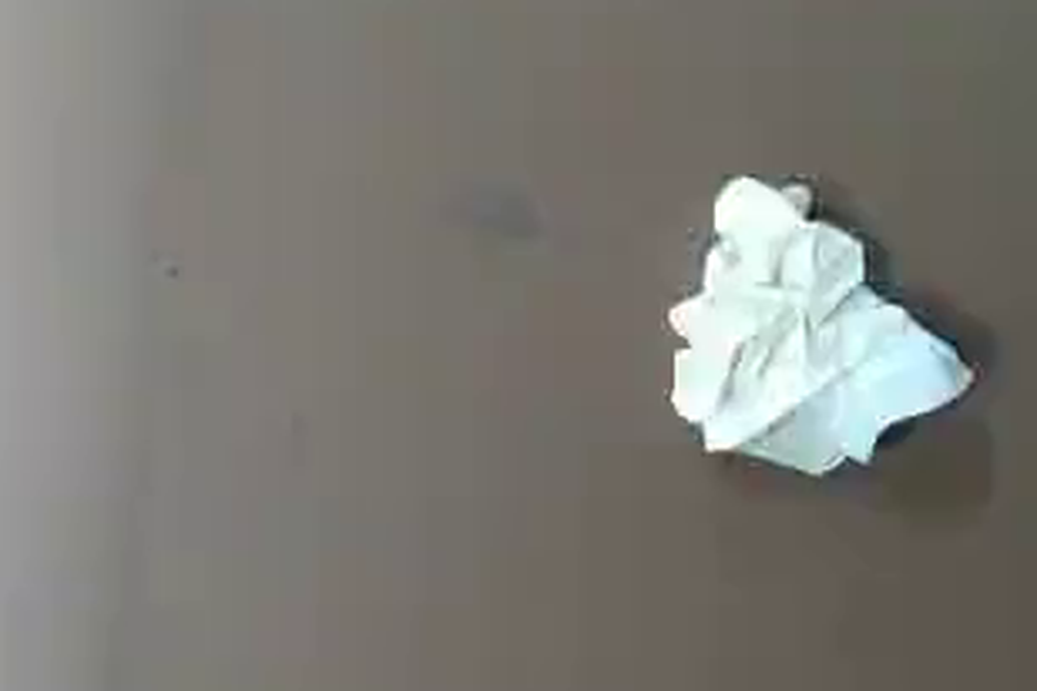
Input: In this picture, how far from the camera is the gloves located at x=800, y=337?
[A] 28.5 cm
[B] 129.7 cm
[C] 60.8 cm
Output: C
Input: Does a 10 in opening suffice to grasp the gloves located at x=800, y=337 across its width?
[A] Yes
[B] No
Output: A
